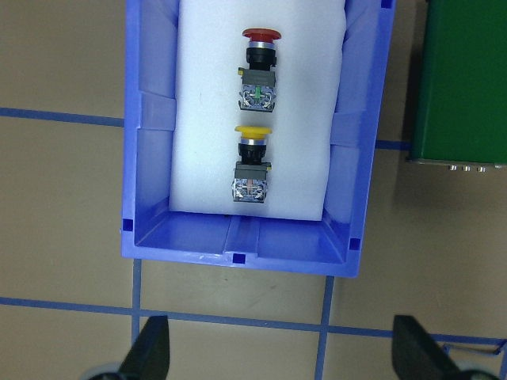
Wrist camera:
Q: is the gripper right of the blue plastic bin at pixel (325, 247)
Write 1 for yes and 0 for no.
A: 0
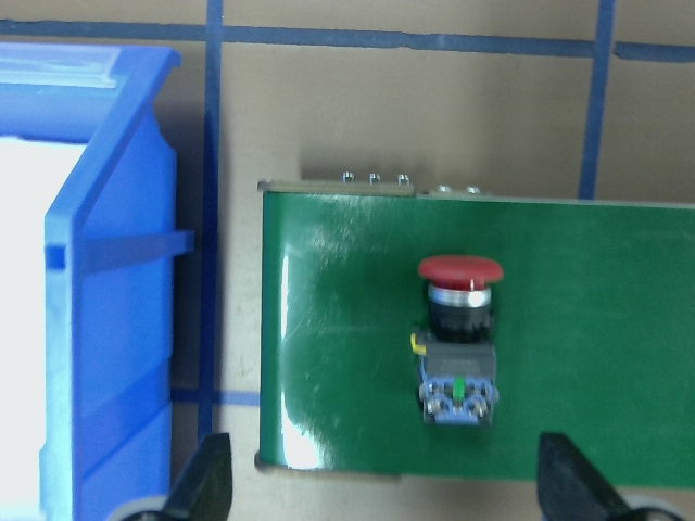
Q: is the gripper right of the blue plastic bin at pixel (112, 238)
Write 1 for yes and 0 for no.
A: 1
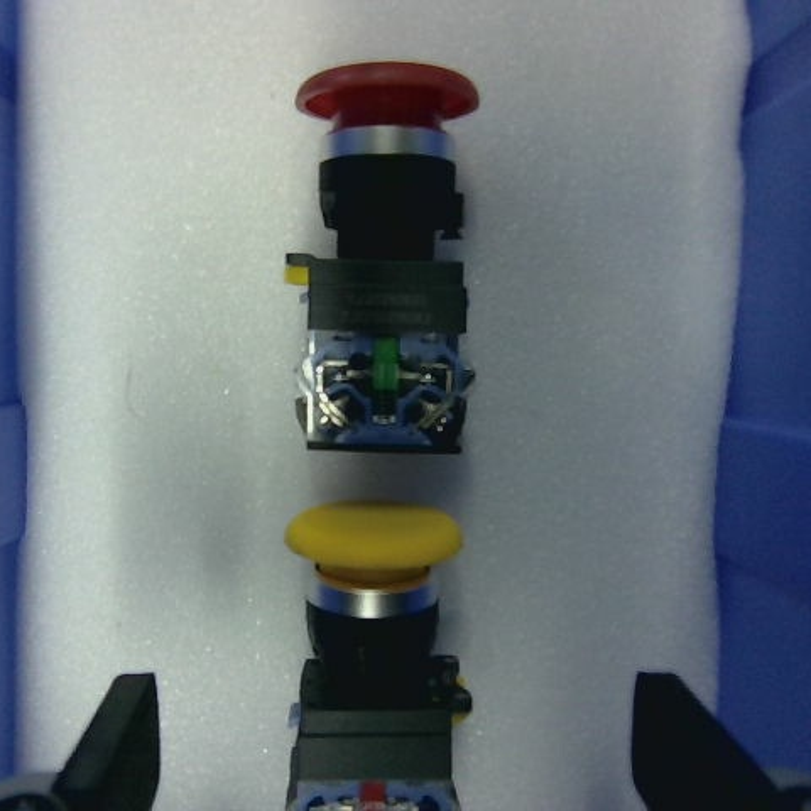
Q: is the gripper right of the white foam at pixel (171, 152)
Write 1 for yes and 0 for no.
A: 1
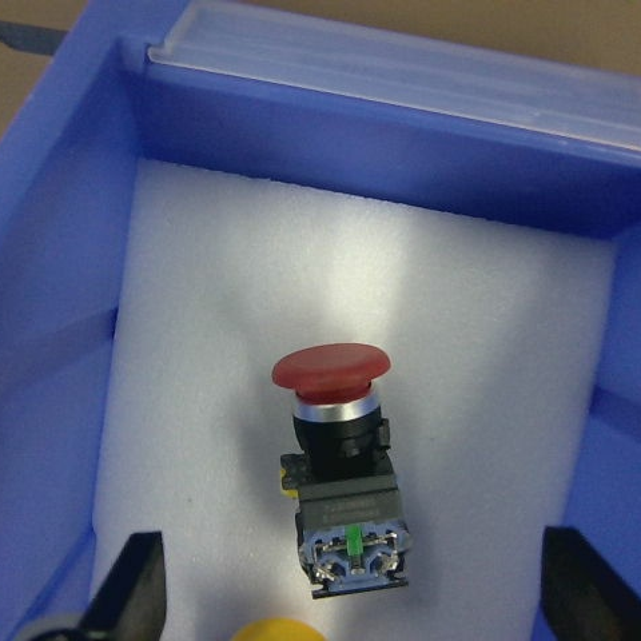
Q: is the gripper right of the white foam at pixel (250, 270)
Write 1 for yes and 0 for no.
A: 1
